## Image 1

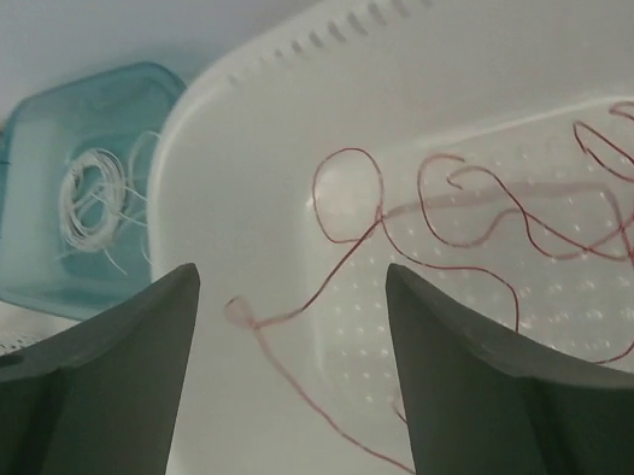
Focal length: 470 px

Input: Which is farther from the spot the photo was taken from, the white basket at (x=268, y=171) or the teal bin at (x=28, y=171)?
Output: The teal bin
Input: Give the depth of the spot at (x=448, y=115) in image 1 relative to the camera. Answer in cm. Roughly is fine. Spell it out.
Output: Thirty-two centimetres
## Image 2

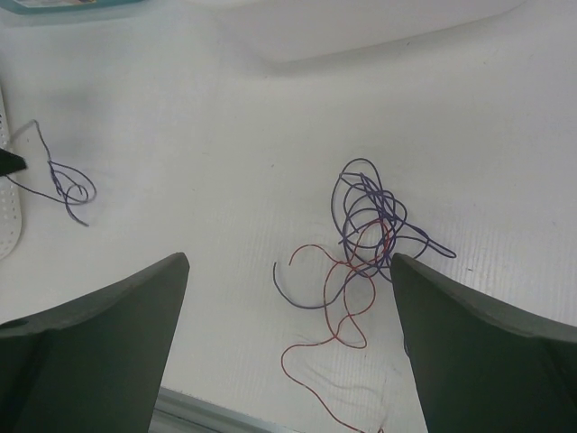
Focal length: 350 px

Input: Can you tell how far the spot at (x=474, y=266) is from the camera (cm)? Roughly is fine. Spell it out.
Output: Thirty-one centimetres
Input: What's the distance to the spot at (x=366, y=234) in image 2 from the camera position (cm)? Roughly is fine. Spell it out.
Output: Thirty-four centimetres
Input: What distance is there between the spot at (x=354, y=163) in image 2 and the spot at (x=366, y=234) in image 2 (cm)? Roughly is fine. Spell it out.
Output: Seven centimetres
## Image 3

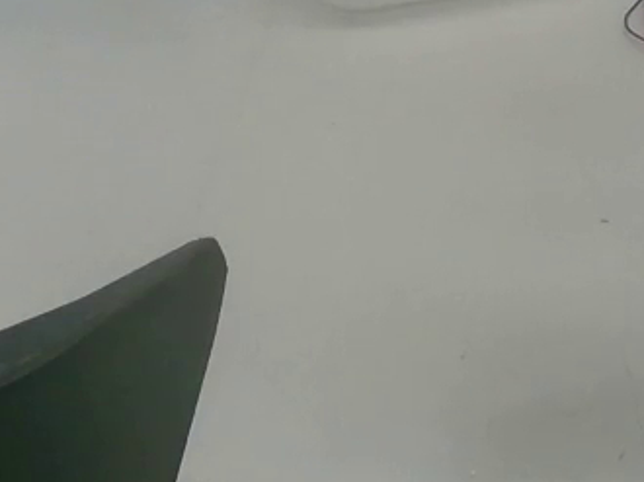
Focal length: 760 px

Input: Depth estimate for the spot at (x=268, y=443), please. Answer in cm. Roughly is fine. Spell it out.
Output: Forty-six centimetres
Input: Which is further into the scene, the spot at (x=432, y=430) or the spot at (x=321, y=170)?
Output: The spot at (x=321, y=170)
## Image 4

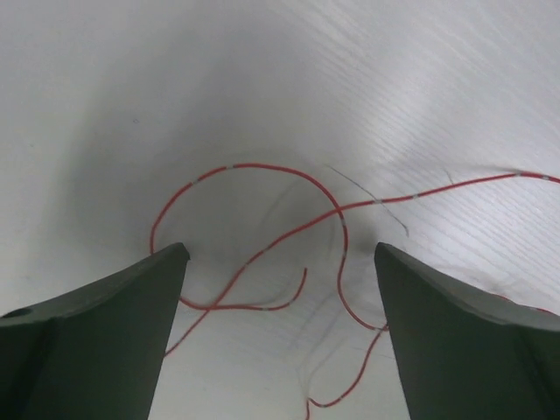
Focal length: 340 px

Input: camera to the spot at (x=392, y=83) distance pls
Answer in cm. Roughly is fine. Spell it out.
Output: Thirteen centimetres
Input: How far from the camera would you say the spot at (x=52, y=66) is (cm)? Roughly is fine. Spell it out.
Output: Twelve centimetres
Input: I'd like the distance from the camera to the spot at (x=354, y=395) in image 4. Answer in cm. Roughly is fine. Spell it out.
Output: Nineteen centimetres
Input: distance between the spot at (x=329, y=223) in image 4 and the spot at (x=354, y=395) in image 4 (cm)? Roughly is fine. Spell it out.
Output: Eleven centimetres
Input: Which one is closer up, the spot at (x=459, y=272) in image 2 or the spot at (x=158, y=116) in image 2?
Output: The spot at (x=459, y=272) in image 2
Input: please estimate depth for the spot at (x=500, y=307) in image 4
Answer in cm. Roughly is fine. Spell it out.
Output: Eight centimetres
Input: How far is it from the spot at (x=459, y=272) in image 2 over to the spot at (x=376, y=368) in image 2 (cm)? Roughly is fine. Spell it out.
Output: Twelve centimetres
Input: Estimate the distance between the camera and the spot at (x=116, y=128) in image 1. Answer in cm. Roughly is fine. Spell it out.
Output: Fifty-five centimetres
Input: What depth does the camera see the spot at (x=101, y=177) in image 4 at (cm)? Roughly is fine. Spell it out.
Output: Fourteen centimetres
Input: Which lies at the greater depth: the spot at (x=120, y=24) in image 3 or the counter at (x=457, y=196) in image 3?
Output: The spot at (x=120, y=24) in image 3
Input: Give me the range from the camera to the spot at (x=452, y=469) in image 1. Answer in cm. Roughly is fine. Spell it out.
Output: Nine centimetres
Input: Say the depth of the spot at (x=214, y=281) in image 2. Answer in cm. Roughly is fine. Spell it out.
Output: Thirty-nine centimetres
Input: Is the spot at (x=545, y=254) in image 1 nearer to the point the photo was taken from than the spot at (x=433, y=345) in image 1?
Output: No
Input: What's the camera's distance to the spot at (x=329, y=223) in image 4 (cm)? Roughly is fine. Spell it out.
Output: Fifteen centimetres
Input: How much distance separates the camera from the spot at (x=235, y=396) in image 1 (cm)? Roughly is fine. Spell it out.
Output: Thirty-three centimetres
